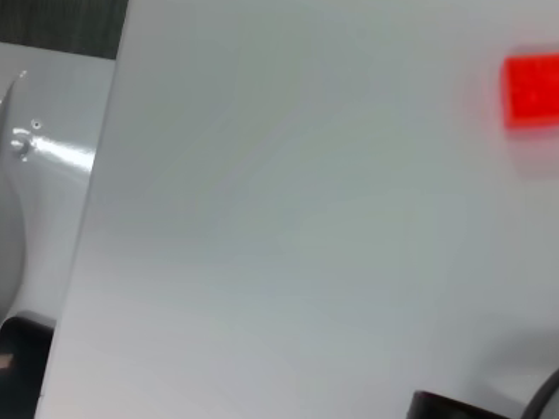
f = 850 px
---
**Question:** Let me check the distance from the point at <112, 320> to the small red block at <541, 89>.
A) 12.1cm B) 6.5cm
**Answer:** A)

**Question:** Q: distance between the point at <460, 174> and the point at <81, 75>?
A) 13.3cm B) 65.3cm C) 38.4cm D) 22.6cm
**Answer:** B)

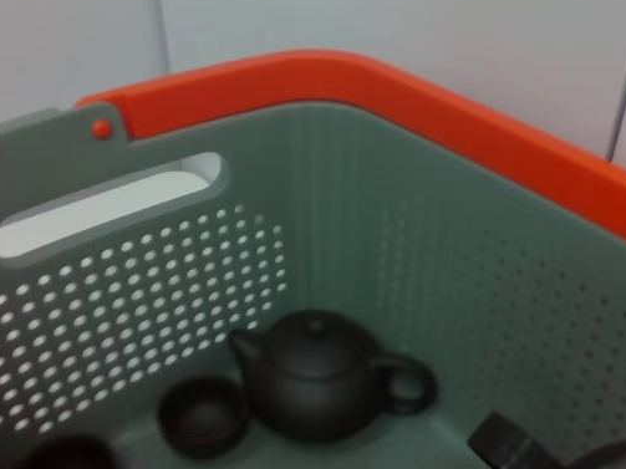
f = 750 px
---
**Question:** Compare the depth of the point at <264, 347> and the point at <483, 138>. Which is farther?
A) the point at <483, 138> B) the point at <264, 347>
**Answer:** B)

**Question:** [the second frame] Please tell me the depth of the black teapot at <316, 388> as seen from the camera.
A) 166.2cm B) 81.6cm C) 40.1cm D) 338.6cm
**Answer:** C)

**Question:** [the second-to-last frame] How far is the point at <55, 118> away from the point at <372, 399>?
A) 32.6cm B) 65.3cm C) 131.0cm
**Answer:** B)

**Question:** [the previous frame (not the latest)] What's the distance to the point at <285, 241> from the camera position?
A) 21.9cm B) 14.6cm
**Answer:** A)

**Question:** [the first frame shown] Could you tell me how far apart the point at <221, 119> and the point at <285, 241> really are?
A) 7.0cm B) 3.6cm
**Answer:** B)

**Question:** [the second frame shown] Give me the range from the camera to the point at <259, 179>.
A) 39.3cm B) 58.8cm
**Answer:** A)

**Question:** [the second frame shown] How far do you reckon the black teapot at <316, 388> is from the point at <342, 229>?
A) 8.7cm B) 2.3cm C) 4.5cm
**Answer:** A)

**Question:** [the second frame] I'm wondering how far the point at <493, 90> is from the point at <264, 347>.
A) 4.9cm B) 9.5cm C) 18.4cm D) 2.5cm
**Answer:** C)

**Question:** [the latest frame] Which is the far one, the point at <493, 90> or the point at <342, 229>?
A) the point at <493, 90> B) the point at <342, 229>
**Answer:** B)

